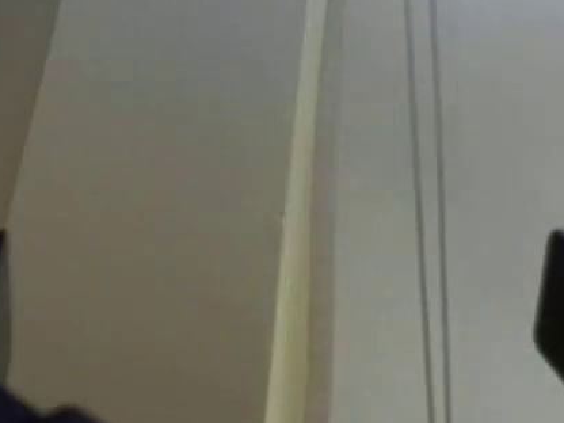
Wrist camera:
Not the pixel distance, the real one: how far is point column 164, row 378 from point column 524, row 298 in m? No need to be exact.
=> Roughly 0.13 m.
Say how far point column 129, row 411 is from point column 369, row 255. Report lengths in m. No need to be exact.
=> Roughly 0.11 m.
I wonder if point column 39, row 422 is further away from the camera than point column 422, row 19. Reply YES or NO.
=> NO.
